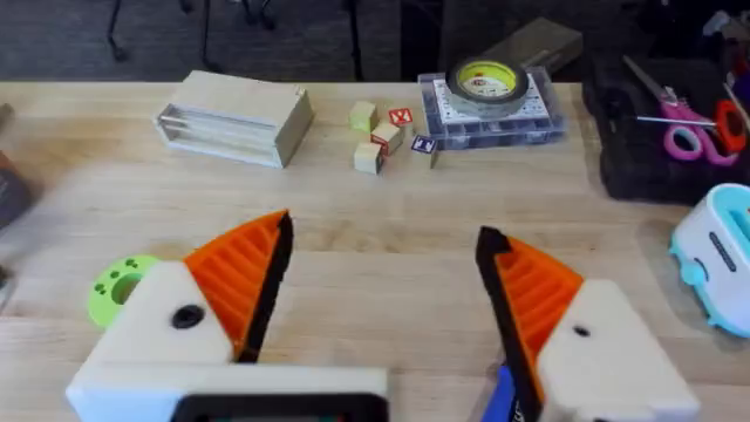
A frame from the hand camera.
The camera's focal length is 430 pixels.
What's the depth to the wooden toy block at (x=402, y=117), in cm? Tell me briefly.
Approximately 59.7 centimetres.
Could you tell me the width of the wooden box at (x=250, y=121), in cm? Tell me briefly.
About 12.0 centimetres, judging by the image.
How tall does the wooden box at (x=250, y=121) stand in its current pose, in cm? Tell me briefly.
It's 5.3 centimetres tall.
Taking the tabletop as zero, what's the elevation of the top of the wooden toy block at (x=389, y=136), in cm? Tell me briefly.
It reaches 3.1 centimetres.
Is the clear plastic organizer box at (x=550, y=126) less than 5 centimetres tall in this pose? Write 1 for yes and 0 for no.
1
